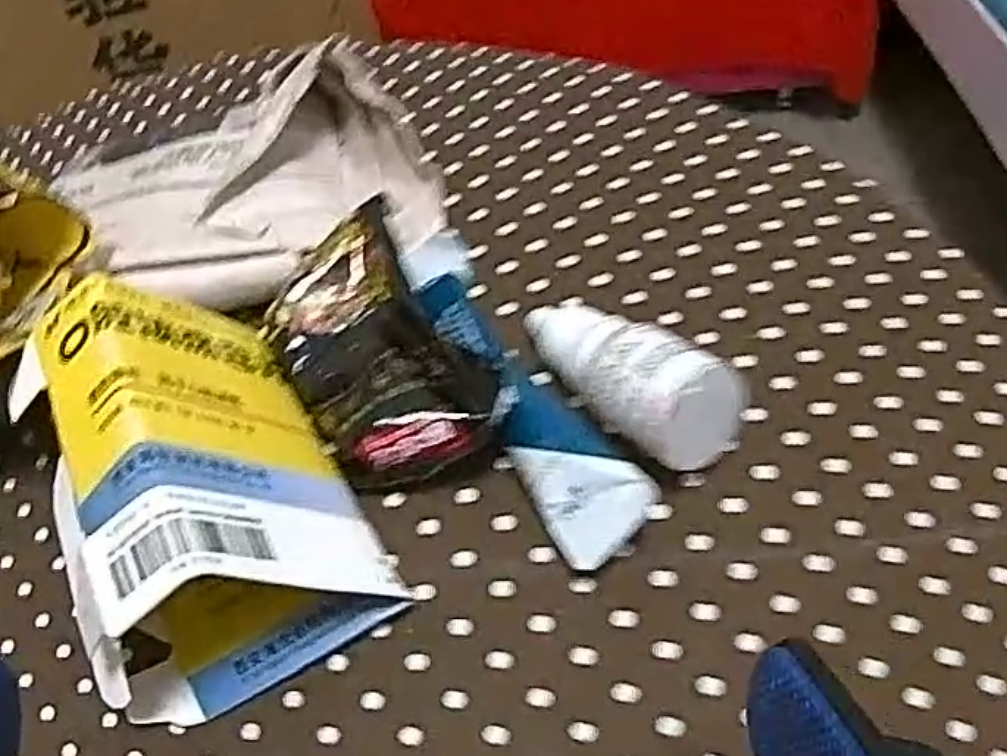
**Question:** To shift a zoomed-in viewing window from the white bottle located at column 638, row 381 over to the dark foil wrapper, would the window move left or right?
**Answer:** left

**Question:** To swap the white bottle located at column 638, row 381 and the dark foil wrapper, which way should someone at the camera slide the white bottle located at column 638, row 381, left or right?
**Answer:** left

